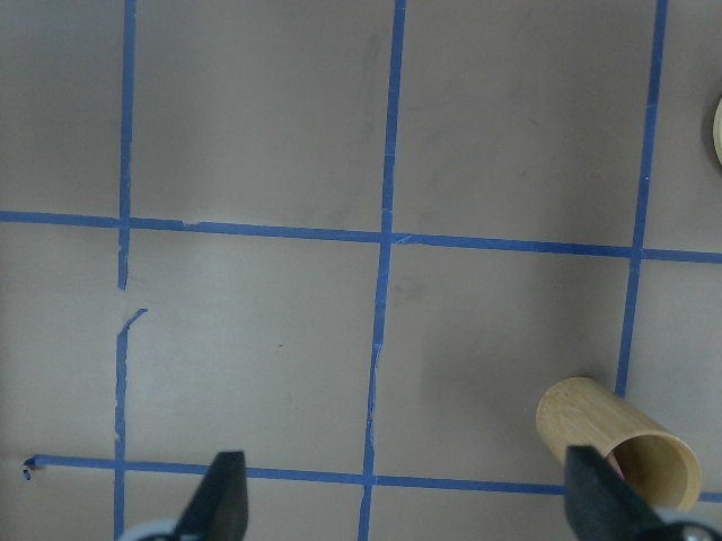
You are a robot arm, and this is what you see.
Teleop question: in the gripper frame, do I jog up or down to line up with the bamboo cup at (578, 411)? down
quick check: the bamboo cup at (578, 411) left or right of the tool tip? right
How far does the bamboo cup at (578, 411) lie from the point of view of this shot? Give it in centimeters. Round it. 44 cm
